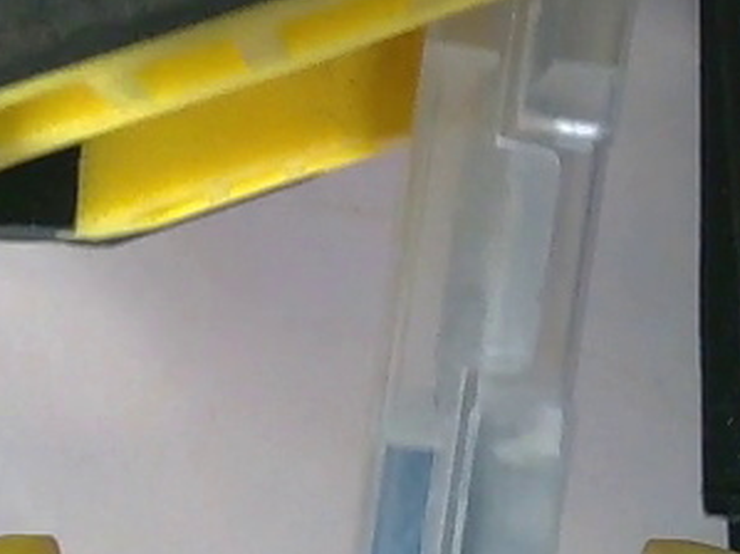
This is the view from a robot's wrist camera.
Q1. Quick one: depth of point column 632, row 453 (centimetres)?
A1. Approximately 20.0 cm

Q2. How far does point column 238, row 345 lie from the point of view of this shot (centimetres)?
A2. Approximately 26.1 cm

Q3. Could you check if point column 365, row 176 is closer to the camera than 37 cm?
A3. Yes

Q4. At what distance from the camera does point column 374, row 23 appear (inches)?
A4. Approximately 3.1 in

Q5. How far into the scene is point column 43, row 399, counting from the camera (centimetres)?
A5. Approximately 30.0 cm

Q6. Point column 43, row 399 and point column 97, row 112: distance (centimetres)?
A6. Approximately 24.2 cm

